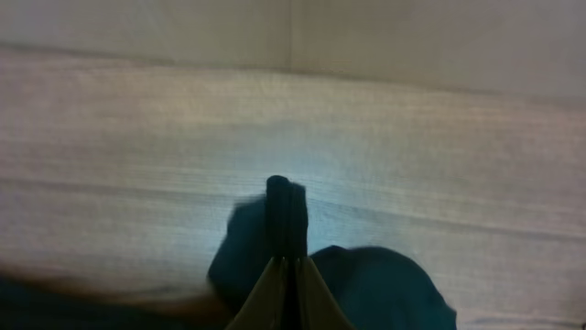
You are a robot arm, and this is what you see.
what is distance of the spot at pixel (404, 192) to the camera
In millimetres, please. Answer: About 327 mm from the camera.
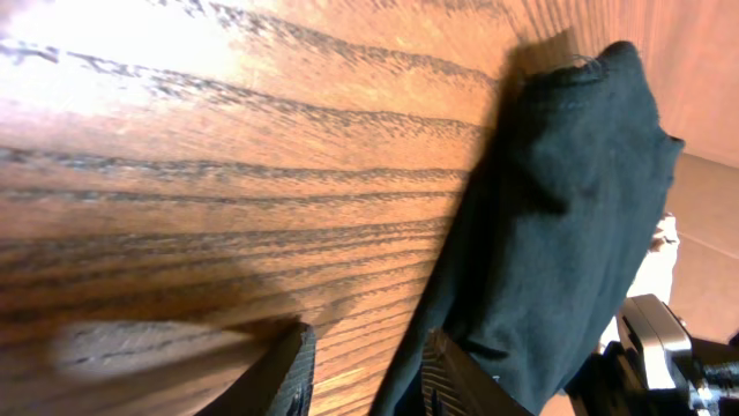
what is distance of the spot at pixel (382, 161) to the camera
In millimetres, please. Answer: About 90 mm from the camera.
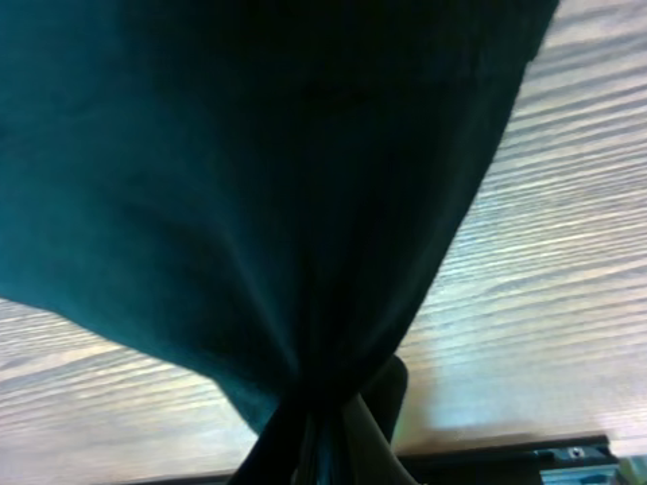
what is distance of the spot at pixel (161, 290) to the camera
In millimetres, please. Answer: About 174 mm from the camera.
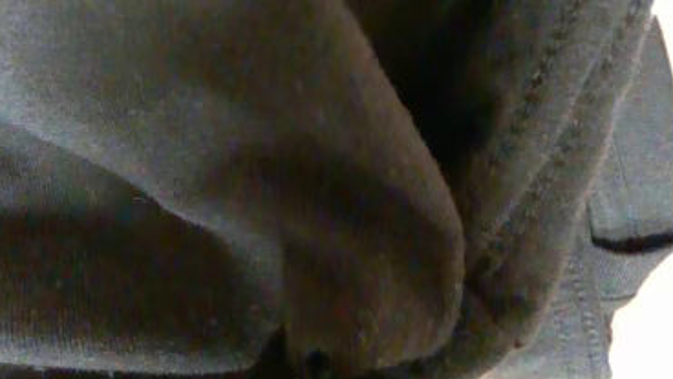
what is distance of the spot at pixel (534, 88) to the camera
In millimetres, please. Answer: About 125 mm from the camera.
